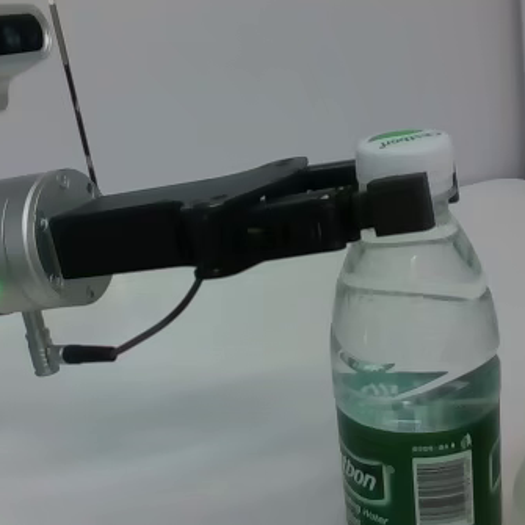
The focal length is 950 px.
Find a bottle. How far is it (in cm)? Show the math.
Location: (414, 340)
Edge pixels: (332, 375), (498, 368)
Span in the image = sqrt((498 - 332)**2 + (375 - 368)**2) = 166 px
Physical span ~ 5.7 cm
Depth = focal length * physical span / span in the image = 950 * 5.7 / 166 = 32.6 cm
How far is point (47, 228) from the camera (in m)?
0.354
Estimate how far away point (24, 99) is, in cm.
71.9
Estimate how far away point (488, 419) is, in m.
0.330
